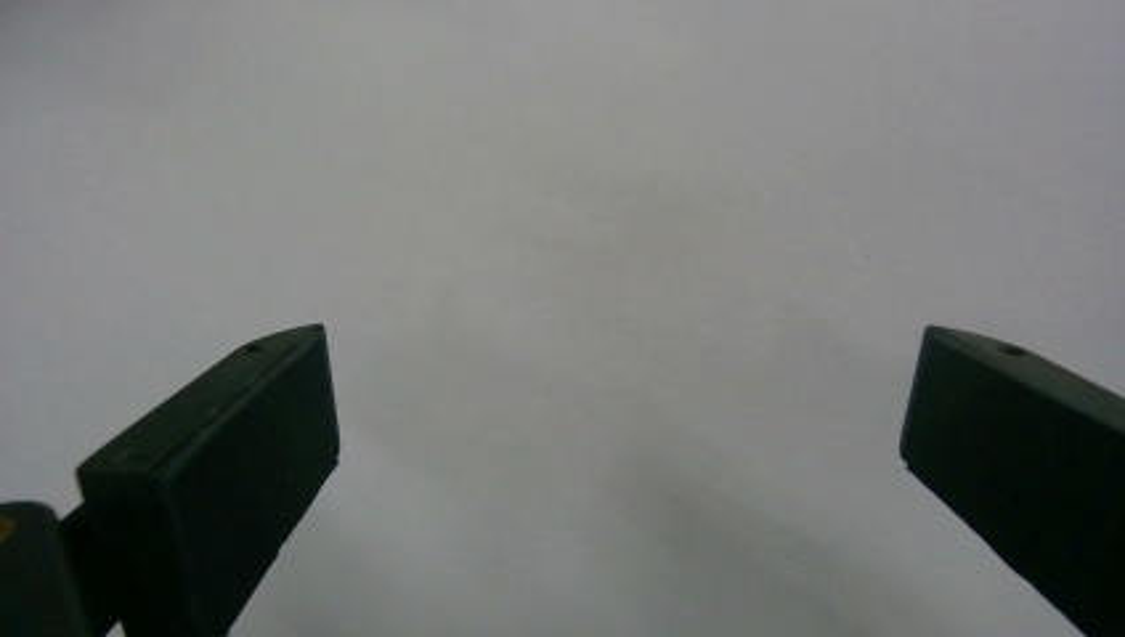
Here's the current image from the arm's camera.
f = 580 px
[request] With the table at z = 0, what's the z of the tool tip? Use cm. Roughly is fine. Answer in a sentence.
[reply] To bring its tips level with the table, the hand must descend 5 centimetres.
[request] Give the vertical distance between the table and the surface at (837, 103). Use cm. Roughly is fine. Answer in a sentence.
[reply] Relative to the table, the height of the surface at (837, 103) is 0 centimetres.
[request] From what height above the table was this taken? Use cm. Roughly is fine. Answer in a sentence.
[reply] The camera is 15 centimetres above the table.
